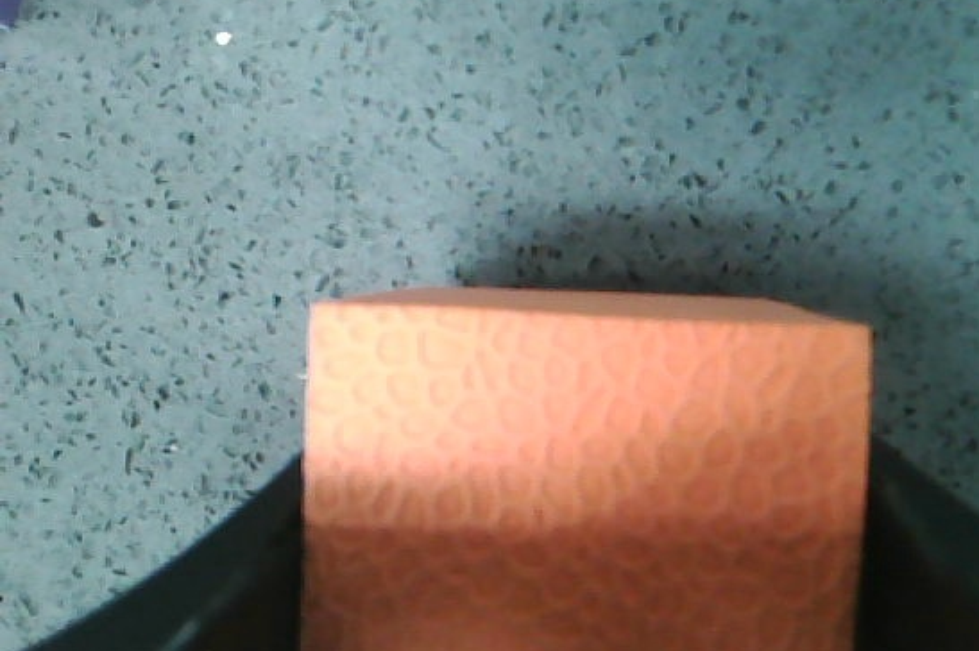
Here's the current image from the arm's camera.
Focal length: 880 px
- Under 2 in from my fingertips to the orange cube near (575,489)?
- yes
